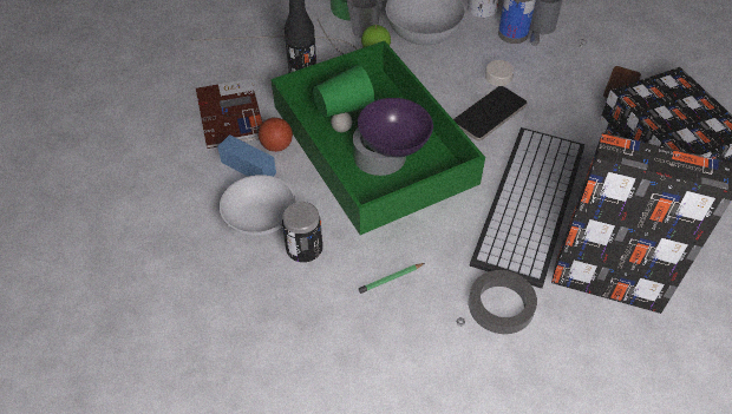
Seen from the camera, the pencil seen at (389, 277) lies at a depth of 125 centimetres.
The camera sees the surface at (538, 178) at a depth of 139 centimetres.
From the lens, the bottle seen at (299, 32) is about 145 centimetres away.
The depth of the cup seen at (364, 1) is 167 centimetres.
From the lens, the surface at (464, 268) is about 127 centimetres away.
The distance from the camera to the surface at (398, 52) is 164 centimetres.
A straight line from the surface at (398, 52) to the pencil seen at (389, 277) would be 61 centimetres long.
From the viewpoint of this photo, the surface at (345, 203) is 133 centimetres away.
